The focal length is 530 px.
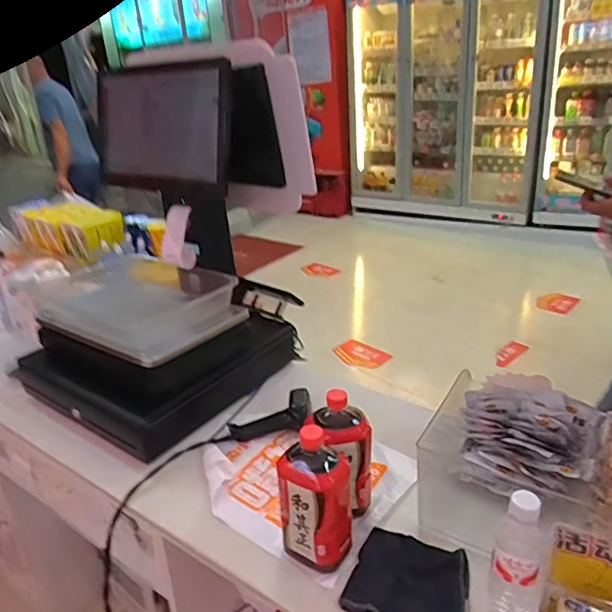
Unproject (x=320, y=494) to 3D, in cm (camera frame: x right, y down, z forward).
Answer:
(1.7, 22.9, 64.4)

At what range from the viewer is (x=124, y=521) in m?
0.865

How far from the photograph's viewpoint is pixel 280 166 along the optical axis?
41.17 inches

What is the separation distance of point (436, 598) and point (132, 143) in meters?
0.930

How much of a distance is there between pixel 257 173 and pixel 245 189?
59 mm

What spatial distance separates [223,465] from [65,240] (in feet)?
3.143

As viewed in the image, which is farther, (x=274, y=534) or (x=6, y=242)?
(x=6, y=242)

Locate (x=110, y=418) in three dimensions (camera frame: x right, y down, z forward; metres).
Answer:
(-0.342, 0.197, 0.926)

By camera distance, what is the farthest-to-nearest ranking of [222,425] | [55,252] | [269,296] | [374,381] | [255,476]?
[374,381]
[55,252]
[269,296]
[222,425]
[255,476]

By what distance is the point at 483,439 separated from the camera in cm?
83.5

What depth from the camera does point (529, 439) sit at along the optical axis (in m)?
0.809

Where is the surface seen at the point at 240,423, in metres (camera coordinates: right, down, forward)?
(-0.117, 0.210, 0.948)

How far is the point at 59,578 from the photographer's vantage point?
127.4 centimetres

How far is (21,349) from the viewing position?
1255mm

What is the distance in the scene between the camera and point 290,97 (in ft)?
3.150

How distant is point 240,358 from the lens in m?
1.025

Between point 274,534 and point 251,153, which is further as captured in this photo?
point 251,153

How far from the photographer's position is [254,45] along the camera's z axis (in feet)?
3.174

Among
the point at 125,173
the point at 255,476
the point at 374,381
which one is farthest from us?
the point at 374,381

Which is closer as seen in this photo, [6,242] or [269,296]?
[269,296]

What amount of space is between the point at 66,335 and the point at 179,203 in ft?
1.109

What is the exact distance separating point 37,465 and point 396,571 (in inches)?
27.77

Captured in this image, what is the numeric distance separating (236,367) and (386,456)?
328 mm
